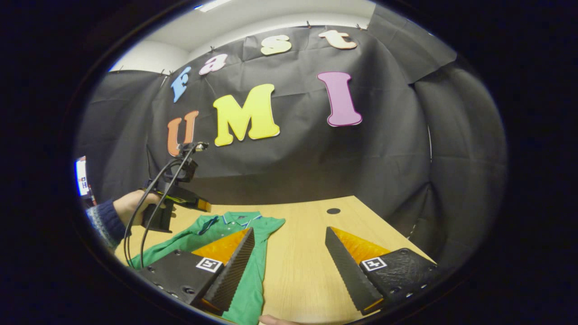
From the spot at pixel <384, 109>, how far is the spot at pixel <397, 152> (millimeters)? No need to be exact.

230 millimeters

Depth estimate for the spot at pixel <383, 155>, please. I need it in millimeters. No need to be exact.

549 millimeters

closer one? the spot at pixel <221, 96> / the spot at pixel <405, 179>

the spot at pixel <405, 179>

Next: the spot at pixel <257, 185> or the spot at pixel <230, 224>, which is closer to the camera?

the spot at pixel <230, 224>

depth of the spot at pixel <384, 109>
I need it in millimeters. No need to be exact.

516 millimeters

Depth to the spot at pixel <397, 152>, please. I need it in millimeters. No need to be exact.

520 millimeters

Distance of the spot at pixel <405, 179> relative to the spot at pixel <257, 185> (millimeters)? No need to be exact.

713 millimeters

